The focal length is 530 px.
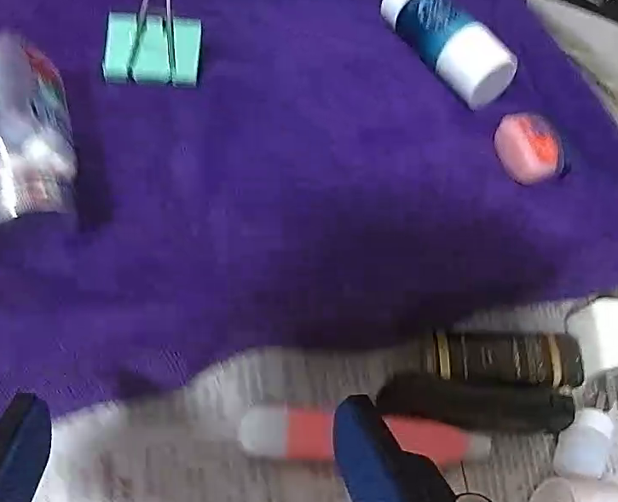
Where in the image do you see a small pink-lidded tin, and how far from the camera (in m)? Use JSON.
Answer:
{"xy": [528, 148], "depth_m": 0.232}

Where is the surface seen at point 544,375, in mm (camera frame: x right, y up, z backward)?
(93, -46, -185)

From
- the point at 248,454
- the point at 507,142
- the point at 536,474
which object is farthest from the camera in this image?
the point at 507,142

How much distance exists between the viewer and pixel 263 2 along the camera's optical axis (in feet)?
0.849

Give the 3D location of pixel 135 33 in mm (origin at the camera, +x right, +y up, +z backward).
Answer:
(-71, 95, -204)

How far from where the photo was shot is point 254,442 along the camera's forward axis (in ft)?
0.505

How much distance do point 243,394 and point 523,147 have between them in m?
0.171

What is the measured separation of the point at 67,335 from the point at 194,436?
5.4cm

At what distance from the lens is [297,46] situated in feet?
0.814

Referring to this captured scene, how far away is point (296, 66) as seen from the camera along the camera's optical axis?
0.788 ft

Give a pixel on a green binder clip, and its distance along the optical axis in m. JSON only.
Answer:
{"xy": [153, 47], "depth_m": 0.208}

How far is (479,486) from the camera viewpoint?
0.168 m

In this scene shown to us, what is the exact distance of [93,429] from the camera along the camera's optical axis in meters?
0.143

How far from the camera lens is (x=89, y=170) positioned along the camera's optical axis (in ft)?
0.599

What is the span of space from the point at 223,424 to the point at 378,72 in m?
0.185

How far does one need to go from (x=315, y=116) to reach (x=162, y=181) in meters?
0.076

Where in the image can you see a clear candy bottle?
[22, 128]

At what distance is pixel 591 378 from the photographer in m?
0.196

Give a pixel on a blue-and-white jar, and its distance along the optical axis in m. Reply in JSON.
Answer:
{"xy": [447, 40], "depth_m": 0.244}

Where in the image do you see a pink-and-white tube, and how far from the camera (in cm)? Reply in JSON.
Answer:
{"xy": [320, 435], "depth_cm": 15.1}

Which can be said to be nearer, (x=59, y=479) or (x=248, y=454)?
(x=59, y=479)

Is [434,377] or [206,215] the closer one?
[434,377]

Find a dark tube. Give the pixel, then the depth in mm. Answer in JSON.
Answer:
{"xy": [498, 359], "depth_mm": 183}
